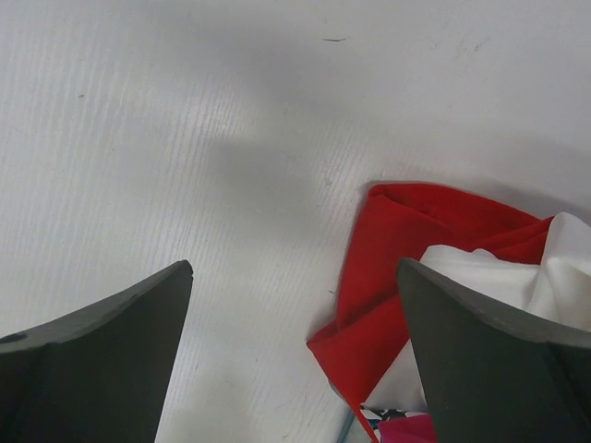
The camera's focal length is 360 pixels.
Operator: For this image, determine the depth of the red tee at (x=406, y=249).
Robot: 9.6 in
Operator: please estimate depth for the surface at (x=283, y=308)
Robot: 10.7 in
Operator: Estimate depth: the surface at (x=348, y=280).
Robot: 10.3 in
Operator: Between the surface at (x=125, y=19) and the surface at (x=417, y=137), how much farther out is the latter?
Robot: 1.5 in
